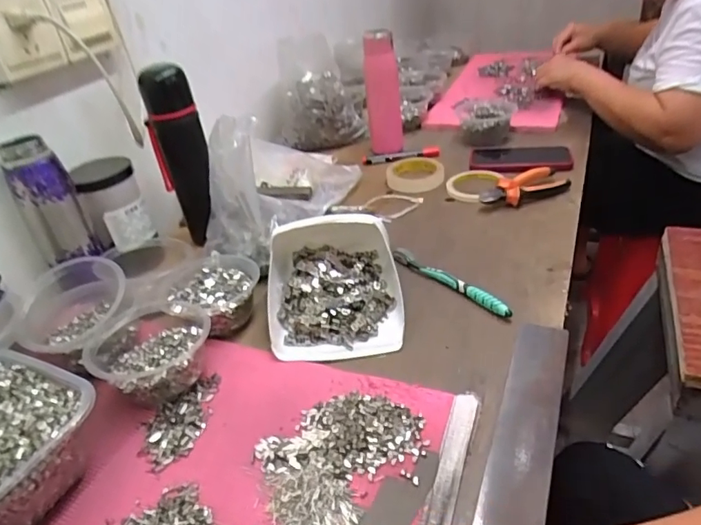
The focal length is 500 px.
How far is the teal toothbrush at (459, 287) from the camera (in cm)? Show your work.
Edges: (393, 250), (512, 314)
True size parallel to the image plane ~ 16.5 cm
Size in the image = sqrt((512 - 393)**2 + (314 - 250)**2) = 135 px
Distance from the camera = focal length * true size / size in the image = 500 * 16.5 / 135 = 61.1 cm
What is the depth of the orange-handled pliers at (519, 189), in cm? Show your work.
Edges: (484, 204), (568, 178)
True size parallel to the image plane ~ 13.4 cm
Size in the image = sqrt((568 - 484)**2 + (204 - 178)**2) = 88 px
Distance from the camera = focal length * true size / size in the image = 500 * 13.4 / 88 = 76.1 cm
